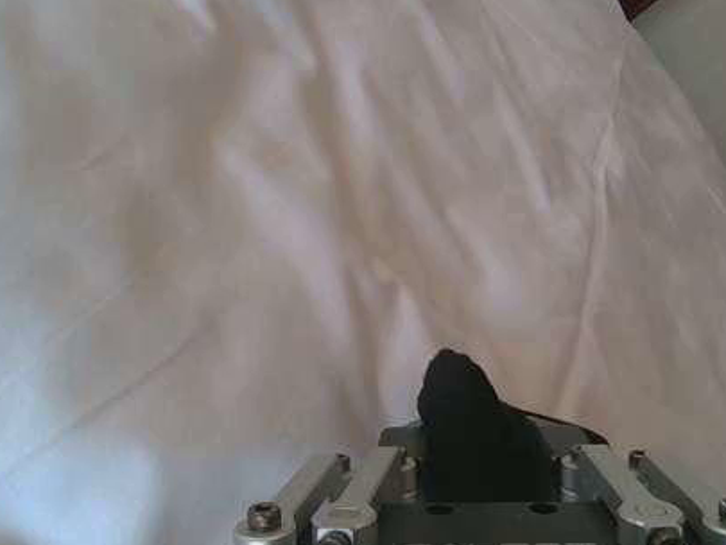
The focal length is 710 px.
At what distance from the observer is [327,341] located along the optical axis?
220mm

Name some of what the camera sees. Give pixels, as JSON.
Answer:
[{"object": "T-shirt", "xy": [466, 422]}]

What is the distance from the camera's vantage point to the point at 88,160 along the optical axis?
7.53 inches

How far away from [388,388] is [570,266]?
0.643 feet

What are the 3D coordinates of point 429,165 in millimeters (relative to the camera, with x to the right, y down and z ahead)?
(33, -52, 346)

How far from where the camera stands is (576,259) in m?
0.39

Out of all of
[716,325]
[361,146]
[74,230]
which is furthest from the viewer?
[716,325]

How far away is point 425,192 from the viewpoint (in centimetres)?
32.9

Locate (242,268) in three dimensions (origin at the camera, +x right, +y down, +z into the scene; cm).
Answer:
(-3.5, -0.1, 21.3)

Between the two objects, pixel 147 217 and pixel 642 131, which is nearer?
pixel 147 217

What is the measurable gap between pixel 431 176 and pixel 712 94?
3181 mm

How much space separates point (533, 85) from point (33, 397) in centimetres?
49.2

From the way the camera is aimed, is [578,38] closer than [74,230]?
No

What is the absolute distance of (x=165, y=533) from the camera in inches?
6.34

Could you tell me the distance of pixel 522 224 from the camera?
1.235 ft

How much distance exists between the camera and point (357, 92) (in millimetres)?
332

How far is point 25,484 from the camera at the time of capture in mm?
148

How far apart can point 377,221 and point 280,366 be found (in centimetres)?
10.0
